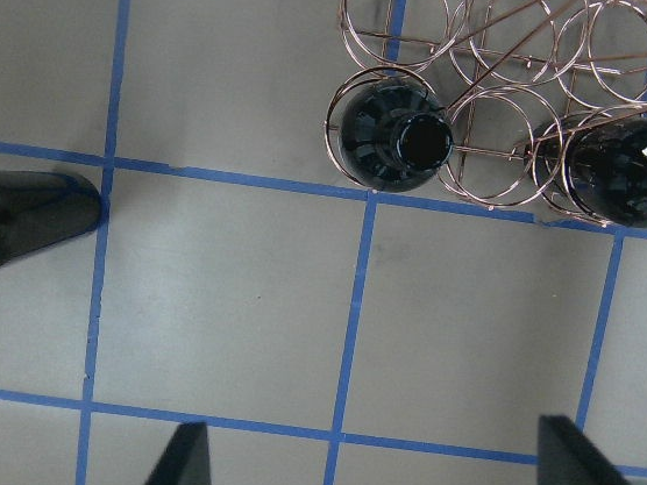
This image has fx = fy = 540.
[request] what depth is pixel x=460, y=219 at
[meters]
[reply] 0.503 meters
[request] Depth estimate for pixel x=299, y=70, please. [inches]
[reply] 19.0 inches
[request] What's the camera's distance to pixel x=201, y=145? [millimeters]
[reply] 493 millimeters
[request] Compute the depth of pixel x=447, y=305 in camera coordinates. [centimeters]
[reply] 51.5 centimeters
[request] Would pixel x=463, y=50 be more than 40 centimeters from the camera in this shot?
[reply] yes
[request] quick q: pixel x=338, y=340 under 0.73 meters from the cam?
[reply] yes
